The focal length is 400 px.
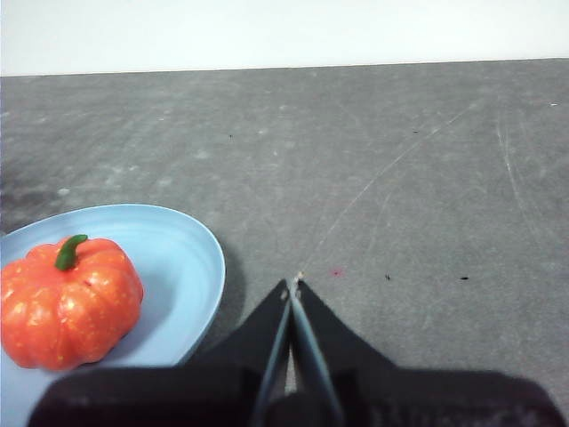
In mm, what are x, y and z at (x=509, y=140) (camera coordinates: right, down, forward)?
(243, -80, 448)

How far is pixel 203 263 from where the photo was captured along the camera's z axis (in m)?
0.30

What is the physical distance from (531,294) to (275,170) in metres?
0.26

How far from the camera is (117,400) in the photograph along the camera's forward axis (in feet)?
0.17

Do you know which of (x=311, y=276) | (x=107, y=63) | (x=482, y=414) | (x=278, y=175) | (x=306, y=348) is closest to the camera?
(x=482, y=414)

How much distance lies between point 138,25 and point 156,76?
0.09m

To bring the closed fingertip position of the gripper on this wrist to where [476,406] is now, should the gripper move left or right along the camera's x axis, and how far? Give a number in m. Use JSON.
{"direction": "right", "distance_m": 0.024}

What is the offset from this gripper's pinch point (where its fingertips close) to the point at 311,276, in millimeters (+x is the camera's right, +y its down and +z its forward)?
(15, 21, 161)

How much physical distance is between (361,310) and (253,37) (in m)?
0.60

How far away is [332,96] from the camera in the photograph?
59.4 centimetres

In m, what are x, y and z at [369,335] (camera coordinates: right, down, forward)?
(0.048, 0.077, 0.250)

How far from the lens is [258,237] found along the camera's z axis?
33.4 centimetres

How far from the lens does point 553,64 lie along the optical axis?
2.164 feet

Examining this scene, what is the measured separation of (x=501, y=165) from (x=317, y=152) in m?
0.19

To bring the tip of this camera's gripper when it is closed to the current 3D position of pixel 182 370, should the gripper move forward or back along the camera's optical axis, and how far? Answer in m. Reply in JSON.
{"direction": "back", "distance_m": 0.077}

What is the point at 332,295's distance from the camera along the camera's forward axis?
278 millimetres

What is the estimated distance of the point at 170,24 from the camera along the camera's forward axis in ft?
2.34

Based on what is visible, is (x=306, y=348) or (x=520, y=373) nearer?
(x=306, y=348)

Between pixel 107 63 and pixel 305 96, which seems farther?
pixel 107 63

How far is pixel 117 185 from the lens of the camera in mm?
415

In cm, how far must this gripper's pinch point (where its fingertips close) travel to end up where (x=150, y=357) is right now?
15.1

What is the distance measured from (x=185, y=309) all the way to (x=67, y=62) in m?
0.71

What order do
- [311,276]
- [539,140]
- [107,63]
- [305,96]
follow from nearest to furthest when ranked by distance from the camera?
1. [311,276]
2. [539,140]
3. [305,96]
4. [107,63]

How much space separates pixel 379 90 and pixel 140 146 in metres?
0.35

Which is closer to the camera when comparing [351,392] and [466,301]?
[351,392]

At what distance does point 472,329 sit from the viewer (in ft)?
0.82

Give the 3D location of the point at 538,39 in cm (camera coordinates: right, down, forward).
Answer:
(41.2, -28.9, 67.1)
